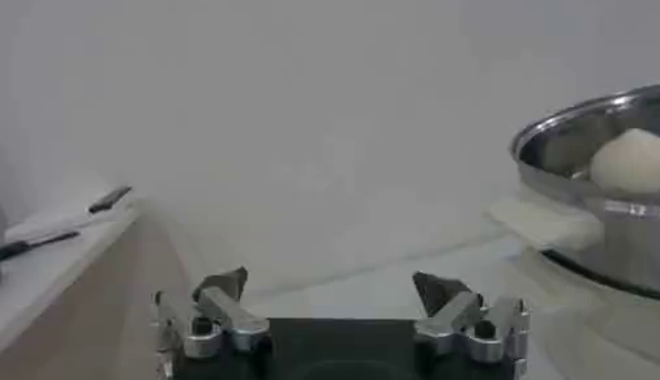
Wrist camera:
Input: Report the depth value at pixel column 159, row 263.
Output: 69.9cm.
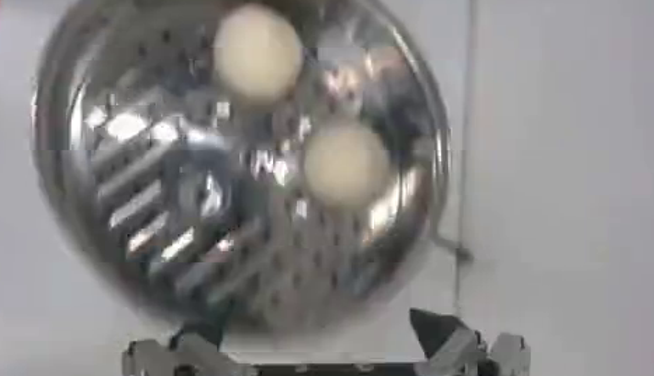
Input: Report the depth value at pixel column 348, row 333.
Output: 52.1cm.
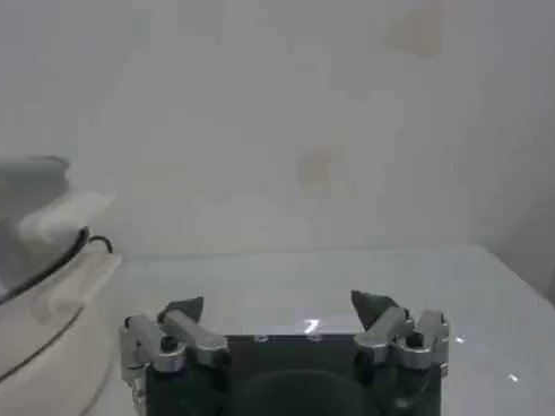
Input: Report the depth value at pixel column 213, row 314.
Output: 47.1cm.
